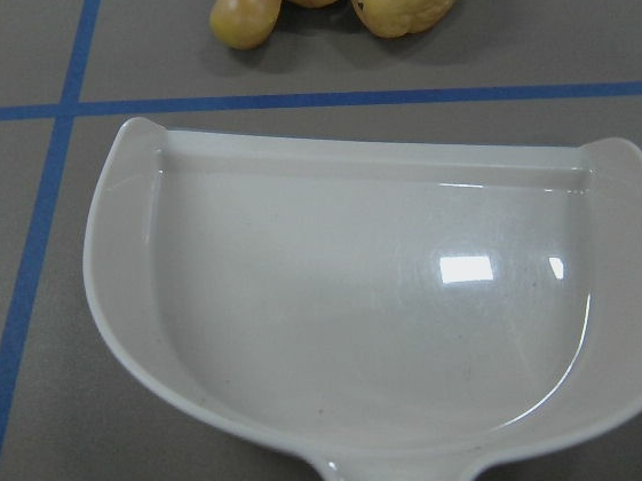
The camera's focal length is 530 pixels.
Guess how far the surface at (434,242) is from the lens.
Looks like 24.7 centimetres.
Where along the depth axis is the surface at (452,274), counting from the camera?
It's 23.9 centimetres away.
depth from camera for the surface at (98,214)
It's roughly 21.6 centimetres from the lens.
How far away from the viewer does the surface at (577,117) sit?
29.0 centimetres.
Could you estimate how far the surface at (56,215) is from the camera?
Roughly 25.3 centimetres.
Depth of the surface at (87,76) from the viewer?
It's about 30.1 centimetres away.
